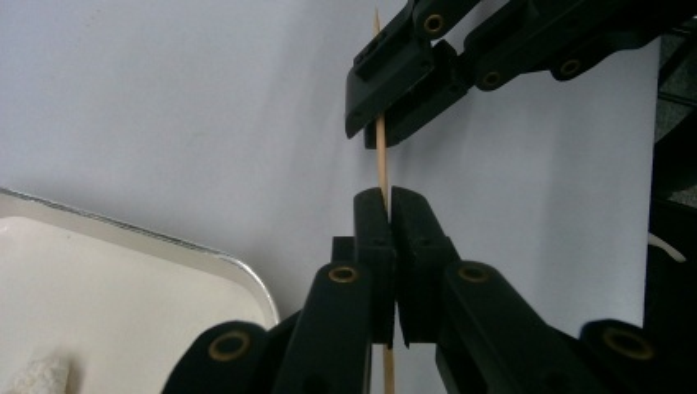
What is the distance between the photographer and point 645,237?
0.455 feet

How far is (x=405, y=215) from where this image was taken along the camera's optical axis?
0.289 ft

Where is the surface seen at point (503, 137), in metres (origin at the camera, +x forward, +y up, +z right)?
(0.152, 0.026, 0.066)

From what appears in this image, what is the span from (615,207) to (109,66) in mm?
233

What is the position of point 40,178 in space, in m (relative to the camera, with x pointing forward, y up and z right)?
(0.155, 0.008, -0.136)

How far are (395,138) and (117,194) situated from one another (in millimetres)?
120

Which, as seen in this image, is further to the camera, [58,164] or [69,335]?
[58,164]

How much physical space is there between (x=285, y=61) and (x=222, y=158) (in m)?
0.054

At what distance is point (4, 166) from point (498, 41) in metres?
0.207

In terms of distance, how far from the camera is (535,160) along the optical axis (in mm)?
148

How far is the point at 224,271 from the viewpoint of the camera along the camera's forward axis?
13.2cm

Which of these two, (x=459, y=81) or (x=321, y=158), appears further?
(x=321, y=158)

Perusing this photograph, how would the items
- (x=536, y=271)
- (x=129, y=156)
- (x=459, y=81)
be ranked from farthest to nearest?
(x=129, y=156) → (x=536, y=271) → (x=459, y=81)

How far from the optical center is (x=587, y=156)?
0.148 metres

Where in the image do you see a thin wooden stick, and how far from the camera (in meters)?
[380, 155], 0.125 meters

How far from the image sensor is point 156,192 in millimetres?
152

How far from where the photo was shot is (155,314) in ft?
0.444

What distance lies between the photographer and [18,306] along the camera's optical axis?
0.452 ft
